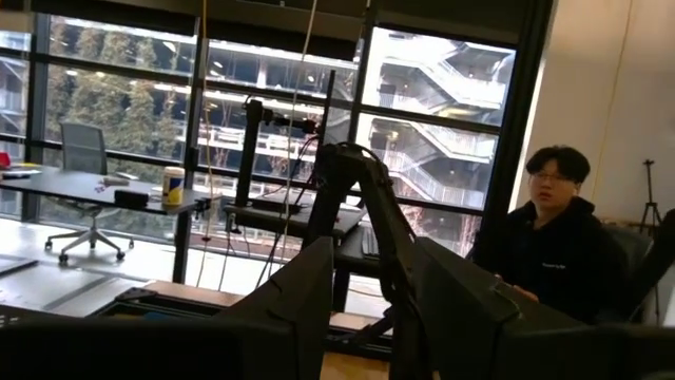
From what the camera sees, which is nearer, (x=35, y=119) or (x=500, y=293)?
(x=500, y=293)

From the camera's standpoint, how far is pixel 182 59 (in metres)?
3.181

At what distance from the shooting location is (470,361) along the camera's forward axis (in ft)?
0.224

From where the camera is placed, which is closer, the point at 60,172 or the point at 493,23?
the point at 60,172

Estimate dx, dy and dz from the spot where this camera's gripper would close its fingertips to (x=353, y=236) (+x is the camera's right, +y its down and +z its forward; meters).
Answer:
(0.042, 0.154, 1.256)

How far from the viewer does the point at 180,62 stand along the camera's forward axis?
10.449 ft

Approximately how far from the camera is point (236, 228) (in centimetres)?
125.8

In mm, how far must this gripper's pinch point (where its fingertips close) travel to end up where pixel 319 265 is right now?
31

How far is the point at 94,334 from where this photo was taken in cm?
3.5

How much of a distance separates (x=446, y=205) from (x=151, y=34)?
3257 millimetres

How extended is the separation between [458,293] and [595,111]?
3.651 meters

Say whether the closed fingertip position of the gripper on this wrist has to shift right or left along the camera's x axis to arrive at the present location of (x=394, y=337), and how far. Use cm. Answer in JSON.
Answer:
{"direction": "right", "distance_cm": 6.5}

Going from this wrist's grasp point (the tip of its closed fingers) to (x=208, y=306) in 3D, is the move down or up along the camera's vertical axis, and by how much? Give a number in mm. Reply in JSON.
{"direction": "down", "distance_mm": 235}

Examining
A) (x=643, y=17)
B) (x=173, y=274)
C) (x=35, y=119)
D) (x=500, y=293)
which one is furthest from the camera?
(x=35, y=119)

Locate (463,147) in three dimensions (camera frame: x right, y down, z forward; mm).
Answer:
(1206, -453, 3346)

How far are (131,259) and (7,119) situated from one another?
1.865m

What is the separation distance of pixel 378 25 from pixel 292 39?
79.1cm

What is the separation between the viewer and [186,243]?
2259mm

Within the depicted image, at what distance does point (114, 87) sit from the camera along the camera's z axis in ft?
10.552

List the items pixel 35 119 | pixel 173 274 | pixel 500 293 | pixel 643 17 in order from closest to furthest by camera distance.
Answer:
1. pixel 500 293
2. pixel 173 274
3. pixel 643 17
4. pixel 35 119

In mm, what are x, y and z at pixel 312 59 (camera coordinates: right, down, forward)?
(-263, -1253, 3193)

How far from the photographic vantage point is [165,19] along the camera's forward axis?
308.5cm

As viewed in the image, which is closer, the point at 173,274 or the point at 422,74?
the point at 173,274

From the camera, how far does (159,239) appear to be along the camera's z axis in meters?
3.299

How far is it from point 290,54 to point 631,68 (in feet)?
9.667

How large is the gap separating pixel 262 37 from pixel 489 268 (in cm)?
308.9

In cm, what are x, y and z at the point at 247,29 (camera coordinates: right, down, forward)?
(-85.4, -150.3, 310.5)
